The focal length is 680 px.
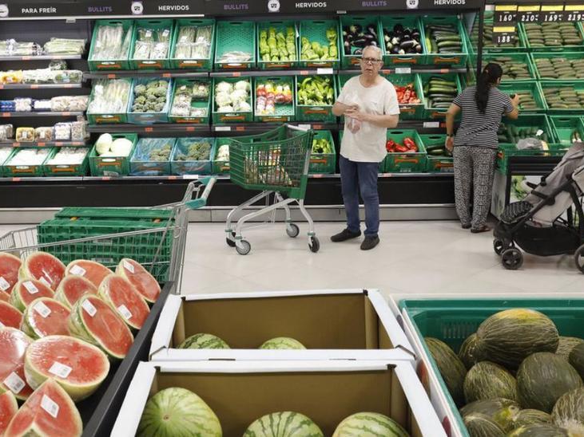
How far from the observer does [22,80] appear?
21.7 ft

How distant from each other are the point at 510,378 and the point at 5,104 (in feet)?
20.6

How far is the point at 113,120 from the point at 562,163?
157 inches

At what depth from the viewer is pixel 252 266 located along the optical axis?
5155 millimetres

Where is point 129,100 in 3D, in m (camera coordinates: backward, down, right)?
(-6.53, -1.16, -1.59)

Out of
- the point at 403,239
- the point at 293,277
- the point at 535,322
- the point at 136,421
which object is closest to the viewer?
the point at 136,421

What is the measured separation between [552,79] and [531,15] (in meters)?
0.63

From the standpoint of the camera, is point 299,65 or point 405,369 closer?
point 405,369

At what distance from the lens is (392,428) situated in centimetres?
139

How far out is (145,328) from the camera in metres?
1.86

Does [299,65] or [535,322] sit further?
[299,65]

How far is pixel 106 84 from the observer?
22.1 ft

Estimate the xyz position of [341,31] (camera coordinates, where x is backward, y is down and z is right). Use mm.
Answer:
(-6570, -1800, 471)

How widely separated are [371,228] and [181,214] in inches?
127

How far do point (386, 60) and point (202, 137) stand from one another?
193cm

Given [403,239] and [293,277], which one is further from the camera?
[403,239]

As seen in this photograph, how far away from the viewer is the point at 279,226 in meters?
6.36

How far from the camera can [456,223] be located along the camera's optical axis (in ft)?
21.4

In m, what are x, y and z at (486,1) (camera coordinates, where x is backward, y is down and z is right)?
(-6.51, -2.04, 1.82)

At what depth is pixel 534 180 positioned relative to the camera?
5948 mm

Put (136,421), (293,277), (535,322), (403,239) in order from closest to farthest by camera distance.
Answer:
(136,421) < (535,322) < (293,277) < (403,239)

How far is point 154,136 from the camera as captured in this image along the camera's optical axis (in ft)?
22.5

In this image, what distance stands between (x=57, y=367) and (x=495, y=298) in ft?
4.13
